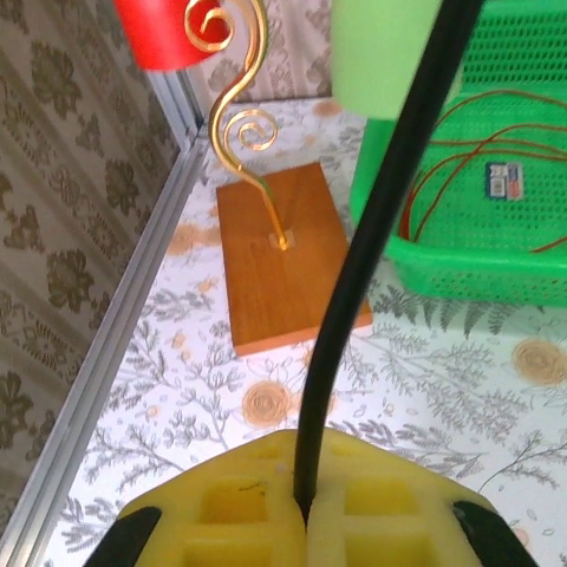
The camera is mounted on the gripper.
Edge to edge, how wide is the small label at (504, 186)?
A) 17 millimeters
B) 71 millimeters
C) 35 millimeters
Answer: C
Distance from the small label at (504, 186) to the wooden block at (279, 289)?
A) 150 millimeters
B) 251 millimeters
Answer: B
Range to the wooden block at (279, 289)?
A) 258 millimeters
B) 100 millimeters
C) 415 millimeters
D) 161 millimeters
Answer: C
